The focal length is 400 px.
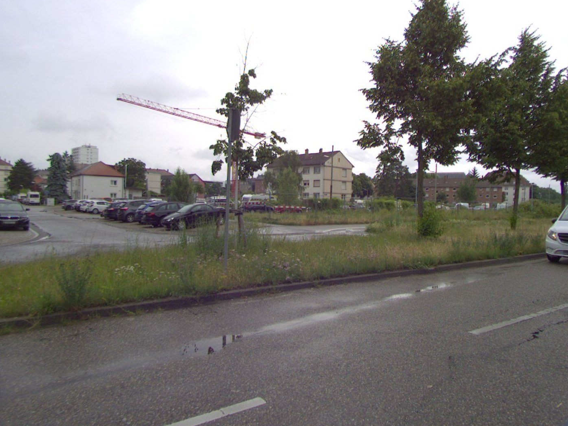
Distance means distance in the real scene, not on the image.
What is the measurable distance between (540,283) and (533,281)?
16cm

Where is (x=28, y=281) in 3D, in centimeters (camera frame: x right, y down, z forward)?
(-405, 104, 627)

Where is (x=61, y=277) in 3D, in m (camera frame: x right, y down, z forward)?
(-3.22, 0.89, 5.74)

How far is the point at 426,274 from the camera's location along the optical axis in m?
9.38

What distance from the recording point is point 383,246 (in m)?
11.1

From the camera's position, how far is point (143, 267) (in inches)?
287

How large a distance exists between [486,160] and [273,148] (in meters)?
16.7

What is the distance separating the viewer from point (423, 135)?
54.5 ft

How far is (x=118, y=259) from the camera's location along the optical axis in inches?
311

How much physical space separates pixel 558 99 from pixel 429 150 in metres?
10.1

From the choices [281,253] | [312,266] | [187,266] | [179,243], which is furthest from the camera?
[179,243]

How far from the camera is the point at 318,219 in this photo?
2623 cm

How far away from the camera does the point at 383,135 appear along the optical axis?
16.8 meters

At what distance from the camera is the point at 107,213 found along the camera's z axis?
3130 centimetres

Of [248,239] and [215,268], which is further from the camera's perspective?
[248,239]

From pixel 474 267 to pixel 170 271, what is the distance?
25.6 ft

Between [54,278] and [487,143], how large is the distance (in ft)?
74.3

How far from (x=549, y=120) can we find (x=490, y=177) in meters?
4.39

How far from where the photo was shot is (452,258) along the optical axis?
1058 cm

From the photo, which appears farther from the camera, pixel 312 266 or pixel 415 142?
pixel 415 142

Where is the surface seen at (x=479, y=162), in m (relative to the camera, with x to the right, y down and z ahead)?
(12.04, -2.99, 25.38)

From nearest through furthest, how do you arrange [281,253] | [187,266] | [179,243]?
[187,266] < [281,253] < [179,243]

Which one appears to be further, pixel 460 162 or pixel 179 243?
pixel 460 162
